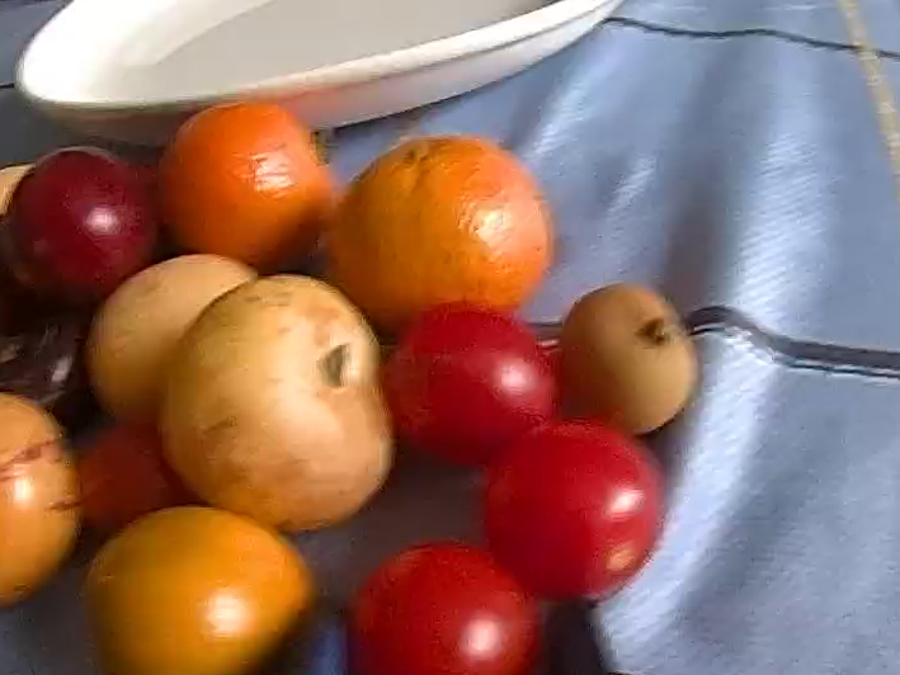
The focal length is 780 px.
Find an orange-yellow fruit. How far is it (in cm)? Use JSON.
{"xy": [443, 221], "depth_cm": 14.9}
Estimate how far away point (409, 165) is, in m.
0.153
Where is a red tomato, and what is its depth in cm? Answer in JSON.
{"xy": [443, 633], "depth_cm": 10.6}
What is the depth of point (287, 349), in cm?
12.7
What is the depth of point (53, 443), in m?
0.141
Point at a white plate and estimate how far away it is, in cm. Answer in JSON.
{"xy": [358, 3], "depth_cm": 29.8}
